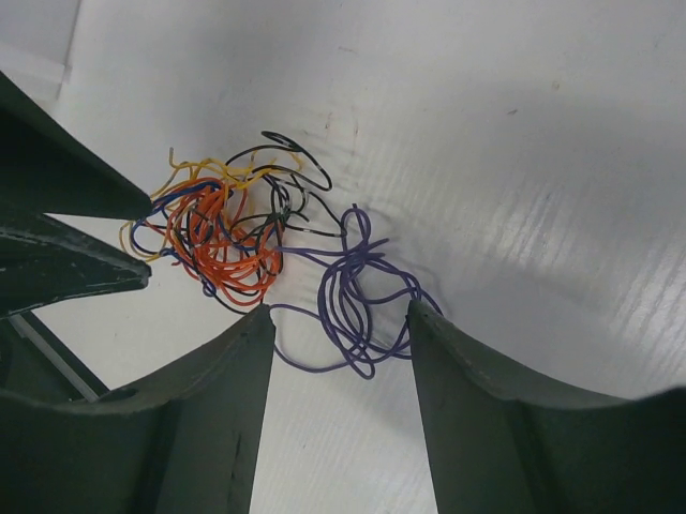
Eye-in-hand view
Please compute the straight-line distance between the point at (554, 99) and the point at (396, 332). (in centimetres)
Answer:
12.0
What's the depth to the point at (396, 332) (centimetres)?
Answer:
20.0
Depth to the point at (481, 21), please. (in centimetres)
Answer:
17.5
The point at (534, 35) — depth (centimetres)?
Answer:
16.5
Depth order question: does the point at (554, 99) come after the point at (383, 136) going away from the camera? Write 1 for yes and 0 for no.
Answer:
0
